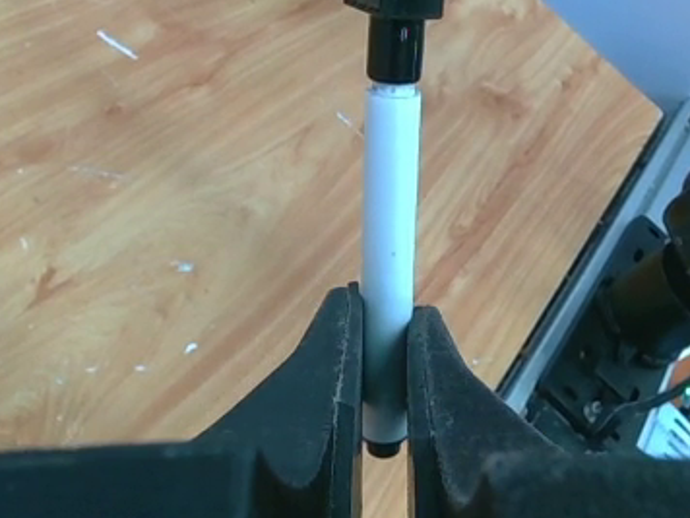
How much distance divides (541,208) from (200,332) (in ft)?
0.89

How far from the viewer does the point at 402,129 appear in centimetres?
12.0

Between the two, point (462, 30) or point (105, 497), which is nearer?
point (105, 497)

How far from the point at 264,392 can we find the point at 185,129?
0.35 m

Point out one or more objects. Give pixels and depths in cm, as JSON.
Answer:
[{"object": "thin white pen", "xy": [390, 214], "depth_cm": 12.5}, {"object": "cap", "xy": [396, 51], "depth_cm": 11.4}]

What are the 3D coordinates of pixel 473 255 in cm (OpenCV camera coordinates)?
(8.2, -0.3, 47.9)

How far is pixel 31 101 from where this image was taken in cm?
39.5

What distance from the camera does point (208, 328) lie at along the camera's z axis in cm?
37.7

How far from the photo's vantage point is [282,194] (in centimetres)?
43.7

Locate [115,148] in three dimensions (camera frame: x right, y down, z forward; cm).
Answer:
(-12.0, -5.8, 40.3)

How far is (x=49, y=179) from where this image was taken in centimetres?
37.9

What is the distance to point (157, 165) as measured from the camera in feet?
1.34

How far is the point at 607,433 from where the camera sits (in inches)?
17.62

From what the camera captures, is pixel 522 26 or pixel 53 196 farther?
pixel 522 26

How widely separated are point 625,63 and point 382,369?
2.301 feet

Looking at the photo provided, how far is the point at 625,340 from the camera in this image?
0.48 metres

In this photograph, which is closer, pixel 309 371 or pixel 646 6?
pixel 309 371

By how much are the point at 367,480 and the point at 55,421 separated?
0.906 ft
